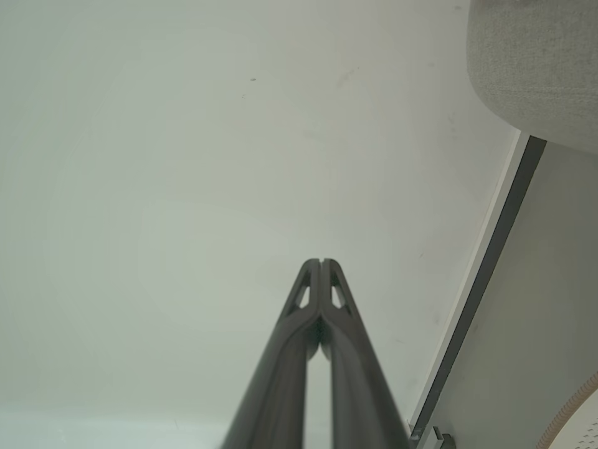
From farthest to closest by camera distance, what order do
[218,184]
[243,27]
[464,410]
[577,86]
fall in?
[464,410], [218,184], [243,27], [577,86]

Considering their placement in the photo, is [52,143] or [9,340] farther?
[9,340]

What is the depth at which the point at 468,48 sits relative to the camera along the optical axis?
12.73 inches

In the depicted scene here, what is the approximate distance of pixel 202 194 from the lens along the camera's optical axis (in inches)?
25.53

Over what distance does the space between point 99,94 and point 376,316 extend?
754 mm

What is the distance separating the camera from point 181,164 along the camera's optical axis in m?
0.624

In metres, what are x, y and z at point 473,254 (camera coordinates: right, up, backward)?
(0.419, -0.071, -0.699)

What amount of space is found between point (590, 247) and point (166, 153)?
0.781m

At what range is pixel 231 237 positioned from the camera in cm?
68.8

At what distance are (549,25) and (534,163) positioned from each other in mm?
518

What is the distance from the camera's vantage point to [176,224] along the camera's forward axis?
0.677 m

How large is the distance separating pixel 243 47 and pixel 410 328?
0.747m

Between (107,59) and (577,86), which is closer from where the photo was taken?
(577,86)

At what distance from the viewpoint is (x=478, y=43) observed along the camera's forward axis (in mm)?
296

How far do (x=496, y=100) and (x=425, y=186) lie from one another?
344mm

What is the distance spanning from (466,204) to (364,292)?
0.311m

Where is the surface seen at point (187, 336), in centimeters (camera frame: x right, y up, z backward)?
(-29.5, -29.5, -80.9)

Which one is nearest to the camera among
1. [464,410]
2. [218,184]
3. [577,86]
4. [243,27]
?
[577,86]

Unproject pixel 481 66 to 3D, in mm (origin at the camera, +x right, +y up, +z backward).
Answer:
(180, 157, -296)

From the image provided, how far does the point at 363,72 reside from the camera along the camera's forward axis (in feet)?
1.803

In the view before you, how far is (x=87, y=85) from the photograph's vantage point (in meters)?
0.568

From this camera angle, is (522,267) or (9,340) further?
(9,340)

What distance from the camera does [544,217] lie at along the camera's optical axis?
1.884 ft
